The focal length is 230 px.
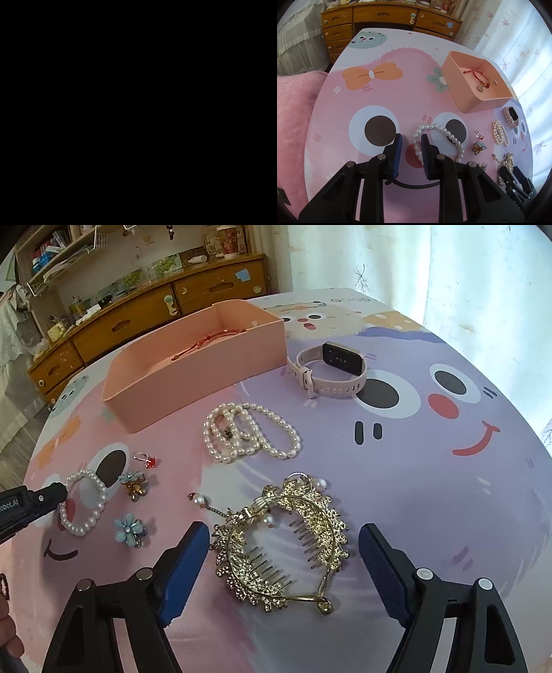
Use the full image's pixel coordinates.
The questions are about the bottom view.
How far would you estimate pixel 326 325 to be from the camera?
27.8cm

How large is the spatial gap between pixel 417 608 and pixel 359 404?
15.6 centimetres

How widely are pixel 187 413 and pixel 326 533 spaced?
0.153m

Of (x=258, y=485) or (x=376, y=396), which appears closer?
(x=258, y=485)

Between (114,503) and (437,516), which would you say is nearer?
(437,516)

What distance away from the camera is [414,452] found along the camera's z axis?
0.476ft

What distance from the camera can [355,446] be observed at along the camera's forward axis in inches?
6.06

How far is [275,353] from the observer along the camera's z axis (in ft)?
0.678

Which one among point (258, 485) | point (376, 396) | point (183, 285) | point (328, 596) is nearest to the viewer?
point (328, 596)

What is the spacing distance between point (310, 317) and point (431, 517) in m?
0.304

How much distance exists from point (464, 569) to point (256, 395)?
0.206 metres

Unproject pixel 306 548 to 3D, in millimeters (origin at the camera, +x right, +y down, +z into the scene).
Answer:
(16, 54, 117)

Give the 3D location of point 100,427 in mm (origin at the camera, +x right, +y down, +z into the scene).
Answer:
(-203, -30, 213)

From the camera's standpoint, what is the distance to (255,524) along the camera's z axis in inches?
5.06

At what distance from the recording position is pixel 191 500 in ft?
0.471

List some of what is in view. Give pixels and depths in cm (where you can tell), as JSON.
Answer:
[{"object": "gold jewelled hair comb", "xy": [285, 545], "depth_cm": 12.0}, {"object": "pearl drop earring", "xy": [200, 500], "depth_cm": 13.8}, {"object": "pink watch", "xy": [330, 370], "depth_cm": 20.9}, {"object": "multi-strand pearl bracelet", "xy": [247, 433]}, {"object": "red-stone ring", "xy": [147, 459]}]

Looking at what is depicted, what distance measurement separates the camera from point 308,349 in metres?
0.205

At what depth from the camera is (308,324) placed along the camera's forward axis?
0.283 meters
